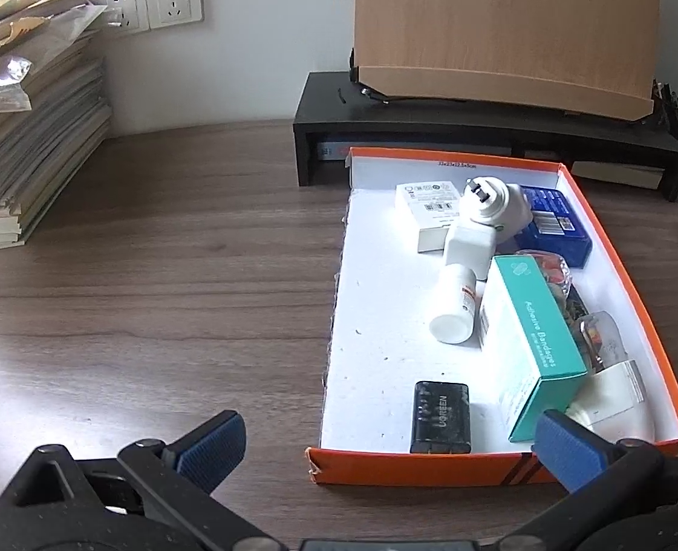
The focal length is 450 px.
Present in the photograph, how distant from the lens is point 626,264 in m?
0.387

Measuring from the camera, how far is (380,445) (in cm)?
26.3

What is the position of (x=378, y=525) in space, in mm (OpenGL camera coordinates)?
(19, -140, -225)

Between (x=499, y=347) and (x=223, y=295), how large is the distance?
22.5 cm

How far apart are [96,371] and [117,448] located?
0.254ft

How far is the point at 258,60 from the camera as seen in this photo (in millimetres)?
606

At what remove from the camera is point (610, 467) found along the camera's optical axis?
75 millimetres

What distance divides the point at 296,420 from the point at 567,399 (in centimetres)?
16.9

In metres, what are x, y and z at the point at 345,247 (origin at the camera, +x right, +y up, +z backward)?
(0.005, 0.026, -0.411)

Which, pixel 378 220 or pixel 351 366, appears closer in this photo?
pixel 351 366

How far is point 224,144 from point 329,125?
214 millimetres

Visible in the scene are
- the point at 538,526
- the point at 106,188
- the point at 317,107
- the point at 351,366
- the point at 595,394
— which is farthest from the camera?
the point at 106,188

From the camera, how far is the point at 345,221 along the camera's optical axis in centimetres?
44.2

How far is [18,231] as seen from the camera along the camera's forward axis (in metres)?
0.448

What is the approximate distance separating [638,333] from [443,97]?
0.335 metres

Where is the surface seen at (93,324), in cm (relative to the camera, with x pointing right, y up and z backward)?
(-21.8, -3.8, -35.5)

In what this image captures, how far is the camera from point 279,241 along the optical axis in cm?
42.5

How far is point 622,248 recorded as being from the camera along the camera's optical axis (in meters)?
0.406

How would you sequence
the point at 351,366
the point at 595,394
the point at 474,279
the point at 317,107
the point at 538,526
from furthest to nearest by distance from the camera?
the point at 317,107, the point at 474,279, the point at 351,366, the point at 595,394, the point at 538,526

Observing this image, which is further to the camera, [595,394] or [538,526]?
[595,394]

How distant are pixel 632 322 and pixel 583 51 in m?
0.363

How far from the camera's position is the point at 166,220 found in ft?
1.525

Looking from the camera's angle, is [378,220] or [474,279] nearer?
[474,279]
